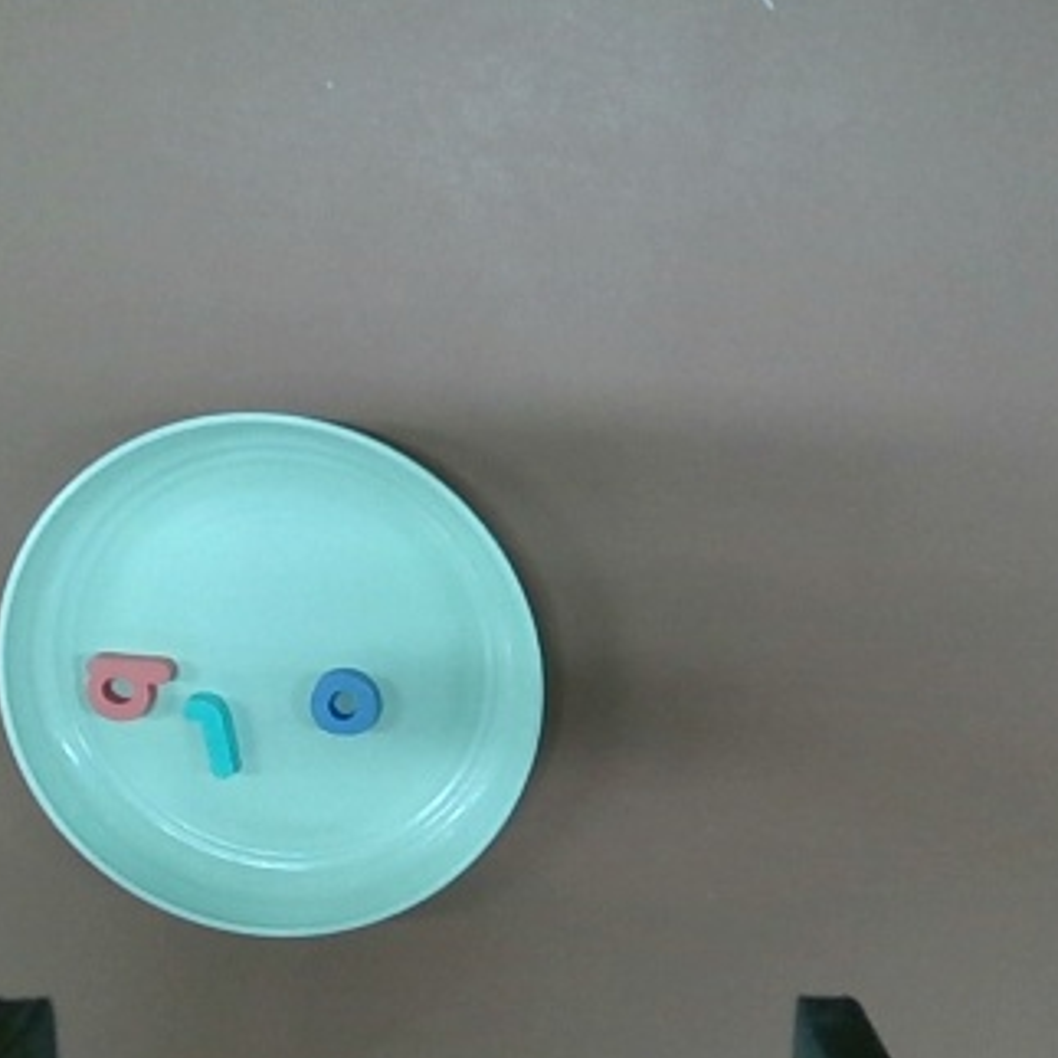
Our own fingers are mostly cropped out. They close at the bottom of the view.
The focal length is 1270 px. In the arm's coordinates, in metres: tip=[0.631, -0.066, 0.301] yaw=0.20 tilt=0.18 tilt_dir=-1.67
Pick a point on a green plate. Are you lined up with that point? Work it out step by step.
Green plate: at (270, 551)
Where the gripper would land: (522, 503)
Error right in the image ≈ -0.092 m
Error up in the image ≈ -0.016 m
Image right, in the arm's axes = (cos(yaw), sin(yaw)) = (cos(0.20), sin(0.20)) = (0.980, 0.199)
Image up, in the arm's axes = (-sin(yaw), cos(yaw)) = (-0.199, 0.980)
Move = error right × image right + error up × image up = -0.092 × (0.980, 0.199) + (-0.016) × (-0.199, 0.980) = (-0.087, -0.034) m
Target = tip + move = (0.631, -0.066) + (-0.087, -0.034) = (0.544, -0.100) m
Distance to move = √((-0.087)² + (-0.034)²) = 0.093 m
Lined up (within 0.02 m)? 0.093 ≥ 0.02, so no
